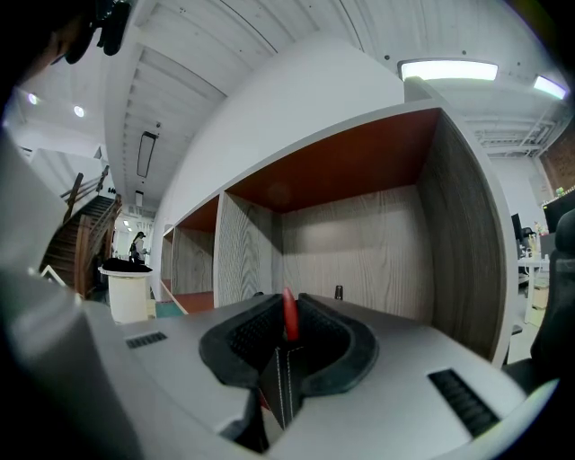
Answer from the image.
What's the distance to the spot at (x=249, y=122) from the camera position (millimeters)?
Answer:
roughly 476mm
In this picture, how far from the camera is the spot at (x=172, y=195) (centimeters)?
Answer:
roughly 135.5cm
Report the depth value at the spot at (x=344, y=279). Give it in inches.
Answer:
roughly 7.5in
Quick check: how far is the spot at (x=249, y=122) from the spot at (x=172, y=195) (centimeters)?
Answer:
roughly 159.2cm
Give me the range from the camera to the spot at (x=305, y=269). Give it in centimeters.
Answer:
roughly 23.2cm
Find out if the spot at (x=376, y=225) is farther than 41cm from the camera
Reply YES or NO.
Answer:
NO
